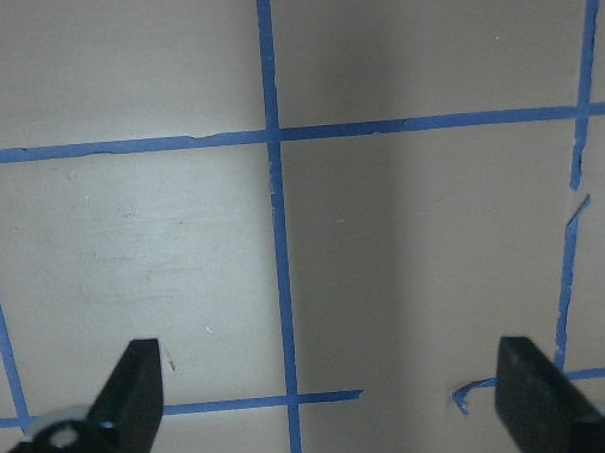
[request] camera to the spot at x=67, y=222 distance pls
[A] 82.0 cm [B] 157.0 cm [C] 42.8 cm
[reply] C
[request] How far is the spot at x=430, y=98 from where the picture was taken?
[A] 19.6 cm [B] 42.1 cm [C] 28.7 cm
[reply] B
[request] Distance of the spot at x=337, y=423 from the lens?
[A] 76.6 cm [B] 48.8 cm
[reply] B
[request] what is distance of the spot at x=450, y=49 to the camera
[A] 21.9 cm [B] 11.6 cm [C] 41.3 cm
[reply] C
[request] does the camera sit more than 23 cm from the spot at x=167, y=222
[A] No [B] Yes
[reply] B
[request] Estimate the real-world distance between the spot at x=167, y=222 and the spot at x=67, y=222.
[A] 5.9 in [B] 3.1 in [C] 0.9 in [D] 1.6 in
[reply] B
